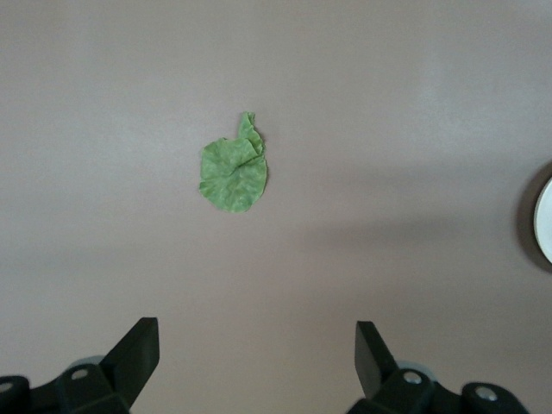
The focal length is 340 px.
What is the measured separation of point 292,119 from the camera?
50.3 centimetres

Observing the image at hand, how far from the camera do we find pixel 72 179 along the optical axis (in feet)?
1.702

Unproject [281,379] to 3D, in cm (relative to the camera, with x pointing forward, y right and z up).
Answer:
(56.0, 0.5, -28.5)

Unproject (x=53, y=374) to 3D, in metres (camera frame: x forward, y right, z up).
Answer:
(0.564, -0.383, -0.279)

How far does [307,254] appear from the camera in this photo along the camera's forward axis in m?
0.532

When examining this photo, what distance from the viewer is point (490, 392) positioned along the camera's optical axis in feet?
0.308

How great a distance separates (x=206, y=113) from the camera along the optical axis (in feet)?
1.653

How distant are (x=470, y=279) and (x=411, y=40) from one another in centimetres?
37.9

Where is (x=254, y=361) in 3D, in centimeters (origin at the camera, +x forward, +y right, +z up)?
(55.7, -4.0, -25.3)

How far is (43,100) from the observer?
0.502 m

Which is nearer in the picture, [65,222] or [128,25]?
[128,25]

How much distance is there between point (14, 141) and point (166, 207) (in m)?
0.252

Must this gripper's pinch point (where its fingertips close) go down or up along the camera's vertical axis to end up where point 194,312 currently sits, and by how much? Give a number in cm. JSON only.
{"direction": "down", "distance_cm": 10.5}

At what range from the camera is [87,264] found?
1.766ft

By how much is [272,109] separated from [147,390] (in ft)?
1.676

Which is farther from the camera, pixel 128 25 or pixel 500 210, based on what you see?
pixel 500 210

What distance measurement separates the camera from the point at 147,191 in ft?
1.711

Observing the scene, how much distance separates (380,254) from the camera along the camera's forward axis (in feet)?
1.740

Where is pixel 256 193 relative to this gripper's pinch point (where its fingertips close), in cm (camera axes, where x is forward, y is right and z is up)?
(35.4, -2.4, 8.9)

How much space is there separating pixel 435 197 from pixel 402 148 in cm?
9.3

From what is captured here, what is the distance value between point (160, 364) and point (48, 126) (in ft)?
1.382

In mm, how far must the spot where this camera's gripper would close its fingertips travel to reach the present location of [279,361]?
436

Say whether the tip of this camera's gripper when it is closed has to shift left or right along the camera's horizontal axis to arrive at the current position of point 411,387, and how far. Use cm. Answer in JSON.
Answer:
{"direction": "right", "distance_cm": 5.0}

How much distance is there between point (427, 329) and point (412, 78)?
15.68 inches
